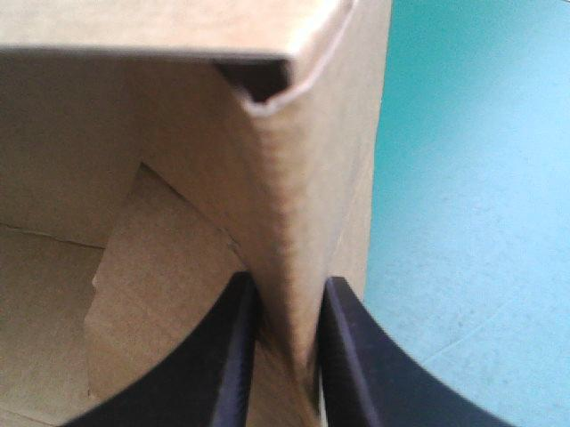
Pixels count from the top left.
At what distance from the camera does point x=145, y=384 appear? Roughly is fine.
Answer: 7 cm
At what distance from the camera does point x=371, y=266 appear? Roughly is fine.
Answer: 26 cm
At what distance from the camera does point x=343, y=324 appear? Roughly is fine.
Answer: 9 cm
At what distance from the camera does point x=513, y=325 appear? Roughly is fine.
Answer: 23 cm
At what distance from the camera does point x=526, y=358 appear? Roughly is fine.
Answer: 22 cm
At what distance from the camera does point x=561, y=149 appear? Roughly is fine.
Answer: 28 cm
